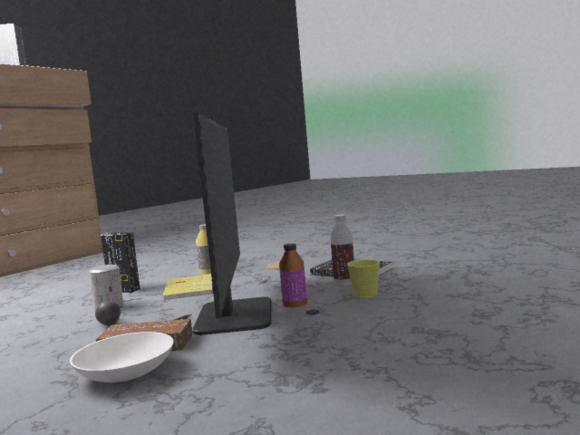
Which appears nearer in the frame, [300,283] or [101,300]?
[300,283]

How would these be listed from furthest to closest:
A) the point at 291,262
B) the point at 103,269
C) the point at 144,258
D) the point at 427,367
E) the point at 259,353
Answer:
1. the point at 144,258
2. the point at 103,269
3. the point at 291,262
4. the point at 259,353
5. the point at 427,367

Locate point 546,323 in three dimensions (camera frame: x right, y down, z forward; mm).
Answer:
(492, 204, 988)

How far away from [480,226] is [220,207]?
1.384 meters

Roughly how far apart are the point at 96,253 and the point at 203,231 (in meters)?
0.819

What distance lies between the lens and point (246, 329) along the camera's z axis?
3.633 ft

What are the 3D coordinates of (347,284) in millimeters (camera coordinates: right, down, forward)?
(155, 179, 1400)

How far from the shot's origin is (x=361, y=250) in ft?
6.036

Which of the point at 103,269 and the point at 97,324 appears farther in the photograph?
the point at 103,269

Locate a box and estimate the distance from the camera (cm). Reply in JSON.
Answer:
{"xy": [122, 256], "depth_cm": 152.1}

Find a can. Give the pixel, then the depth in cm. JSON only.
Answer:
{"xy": [106, 285], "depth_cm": 134.5}

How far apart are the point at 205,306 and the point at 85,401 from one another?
1.508 feet

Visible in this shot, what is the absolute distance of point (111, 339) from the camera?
1.012 meters

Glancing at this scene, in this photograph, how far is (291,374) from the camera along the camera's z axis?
0.870 meters

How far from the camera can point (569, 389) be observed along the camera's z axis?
0.734 m

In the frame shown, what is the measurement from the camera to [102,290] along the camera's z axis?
4.411 ft

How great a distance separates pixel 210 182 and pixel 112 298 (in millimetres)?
577

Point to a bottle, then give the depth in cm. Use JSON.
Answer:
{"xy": [341, 251], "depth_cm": 138.9}

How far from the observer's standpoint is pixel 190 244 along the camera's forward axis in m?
2.316

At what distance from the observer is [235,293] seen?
55.98 inches
